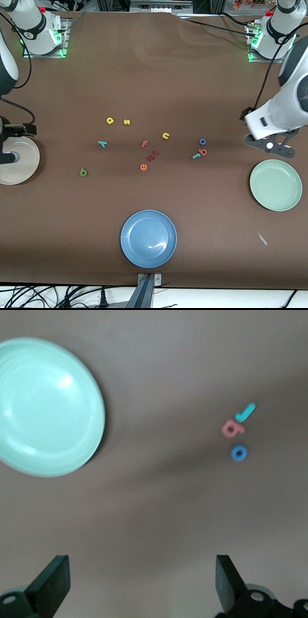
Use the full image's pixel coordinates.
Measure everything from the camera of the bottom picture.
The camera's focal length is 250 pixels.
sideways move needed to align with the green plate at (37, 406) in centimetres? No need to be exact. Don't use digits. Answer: Eighteen centimetres left.
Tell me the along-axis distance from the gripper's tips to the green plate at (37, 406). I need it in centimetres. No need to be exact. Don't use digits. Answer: Twenty-three centimetres.
